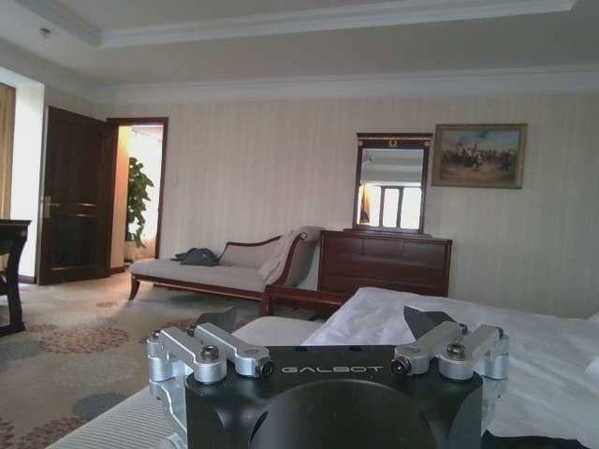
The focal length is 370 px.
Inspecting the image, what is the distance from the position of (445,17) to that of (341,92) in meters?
1.31

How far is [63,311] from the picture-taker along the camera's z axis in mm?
3067

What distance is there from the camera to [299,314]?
3.39 m

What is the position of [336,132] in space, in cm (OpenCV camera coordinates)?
(36.9, -98.4, 377.1)

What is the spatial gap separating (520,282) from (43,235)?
4.78 m

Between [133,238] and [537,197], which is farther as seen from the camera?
[133,238]

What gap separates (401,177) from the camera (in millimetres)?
3567

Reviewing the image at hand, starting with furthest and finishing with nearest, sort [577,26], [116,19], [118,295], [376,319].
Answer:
[118,295] → [116,19] → [577,26] → [376,319]

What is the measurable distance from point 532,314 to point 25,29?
14.170 ft

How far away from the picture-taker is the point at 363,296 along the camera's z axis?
64.53 inches

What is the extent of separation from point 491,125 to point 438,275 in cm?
149.2

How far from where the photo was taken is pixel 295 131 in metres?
3.89

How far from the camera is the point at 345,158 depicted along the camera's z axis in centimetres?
374.7

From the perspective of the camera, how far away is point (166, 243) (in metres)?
4.31

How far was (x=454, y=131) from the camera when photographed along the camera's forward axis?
3454 millimetres

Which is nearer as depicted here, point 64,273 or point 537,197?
point 537,197

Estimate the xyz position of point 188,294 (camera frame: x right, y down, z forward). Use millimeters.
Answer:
(-1226, 721, 4042)

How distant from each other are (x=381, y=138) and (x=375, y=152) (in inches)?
5.63

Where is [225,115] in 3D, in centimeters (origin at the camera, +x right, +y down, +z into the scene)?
(-83.9, -126.2, 411.0)

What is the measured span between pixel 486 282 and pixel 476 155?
3.842 ft

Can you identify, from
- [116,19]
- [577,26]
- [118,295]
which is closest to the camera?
[577,26]

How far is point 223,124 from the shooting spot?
411.8 cm

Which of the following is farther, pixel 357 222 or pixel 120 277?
pixel 120 277
